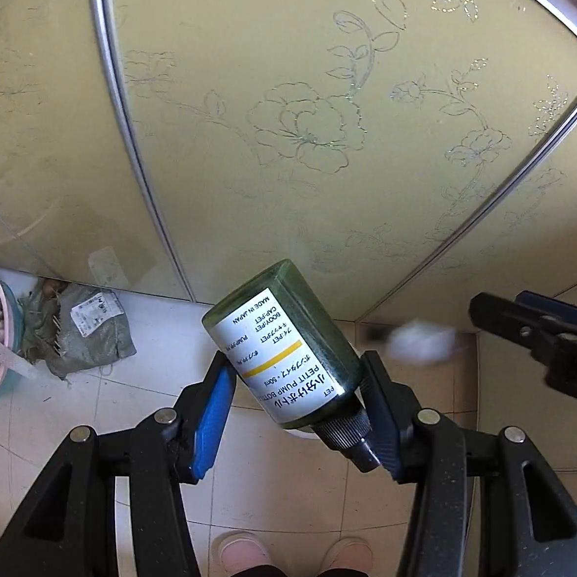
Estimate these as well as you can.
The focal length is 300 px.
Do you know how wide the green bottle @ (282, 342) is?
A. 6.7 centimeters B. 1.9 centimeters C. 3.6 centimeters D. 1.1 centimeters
C
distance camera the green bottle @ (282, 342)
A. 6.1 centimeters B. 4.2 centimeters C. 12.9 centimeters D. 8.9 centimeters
D
